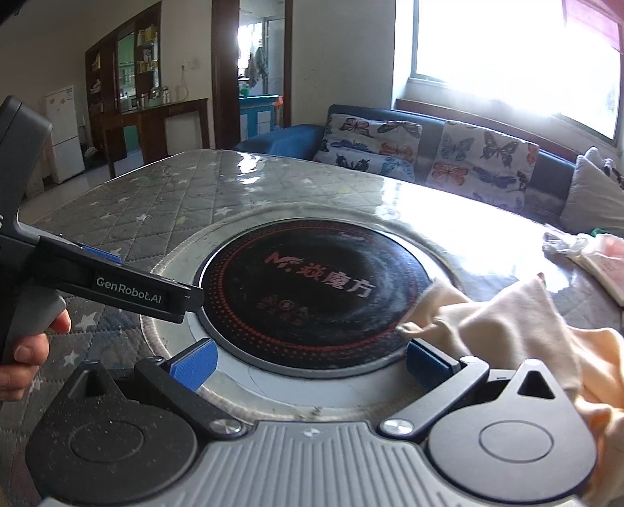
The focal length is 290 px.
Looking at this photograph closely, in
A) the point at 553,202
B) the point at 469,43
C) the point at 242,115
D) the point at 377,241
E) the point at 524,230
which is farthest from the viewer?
the point at 242,115

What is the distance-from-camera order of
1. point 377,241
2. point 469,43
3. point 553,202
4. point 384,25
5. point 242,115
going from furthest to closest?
point 242,115 → point 469,43 → point 384,25 → point 553,202 → point 377,241

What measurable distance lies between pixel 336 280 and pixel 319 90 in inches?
80.66

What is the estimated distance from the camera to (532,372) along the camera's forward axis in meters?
0.065

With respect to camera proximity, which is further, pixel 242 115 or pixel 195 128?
pixel 242 115

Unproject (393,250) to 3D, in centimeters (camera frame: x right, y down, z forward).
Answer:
(9.2, -0.4, 32.5)

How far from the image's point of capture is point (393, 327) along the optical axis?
22.5 cm

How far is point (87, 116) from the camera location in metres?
3.288

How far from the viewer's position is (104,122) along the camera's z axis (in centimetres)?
217.0

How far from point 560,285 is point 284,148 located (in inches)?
57.79

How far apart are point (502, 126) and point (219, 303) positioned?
2257 mm

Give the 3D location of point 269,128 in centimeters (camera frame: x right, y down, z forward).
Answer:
(-54.4, -162.4, 352.0)

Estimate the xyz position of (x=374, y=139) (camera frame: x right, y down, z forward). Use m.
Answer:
(0.374, -0.690, 1.654)

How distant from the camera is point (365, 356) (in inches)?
7.91

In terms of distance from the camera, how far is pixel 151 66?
261.5 cm

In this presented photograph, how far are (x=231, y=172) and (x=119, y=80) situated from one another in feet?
15.424

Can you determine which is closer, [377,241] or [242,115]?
[377,241]

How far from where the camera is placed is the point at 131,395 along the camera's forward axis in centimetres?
7.1

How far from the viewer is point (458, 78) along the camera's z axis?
1983 mm

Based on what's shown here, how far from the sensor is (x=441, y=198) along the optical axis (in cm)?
46.8

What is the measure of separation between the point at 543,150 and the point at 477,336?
192.5cm

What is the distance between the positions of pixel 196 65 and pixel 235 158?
242.7cm

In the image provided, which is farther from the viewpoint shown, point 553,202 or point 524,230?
point 553,202
